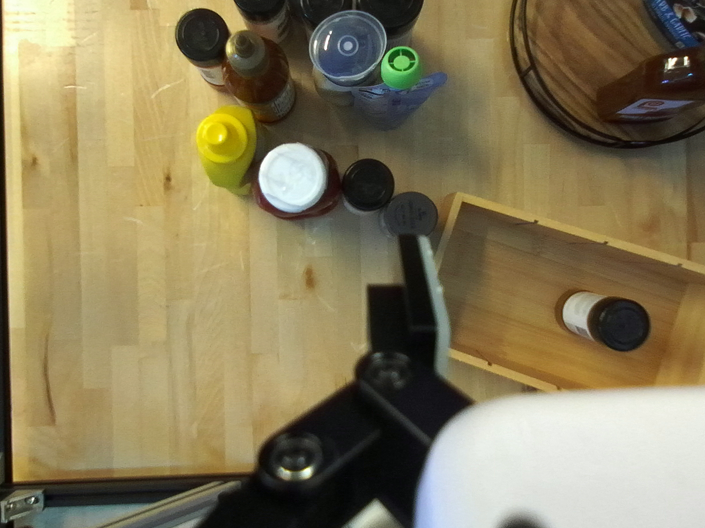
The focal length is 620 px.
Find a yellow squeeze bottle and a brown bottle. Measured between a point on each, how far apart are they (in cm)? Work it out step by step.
Yellow squeeze bottle: at (228, 128), depth ≈ 47.8 cm
Brown bottle: at (255, 69), depth ≈ 47.8 cm
Offset across the image ≈ 5.1 cm
Depth offset = 47.8 − 47.8 = 0.0 cm
Distance = √(offset across the image² + depth offset²) = √(5.1² + 0.0²) = 5.1 cm
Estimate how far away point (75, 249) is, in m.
0.621
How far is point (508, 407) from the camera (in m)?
0.093
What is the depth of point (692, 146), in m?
0.631
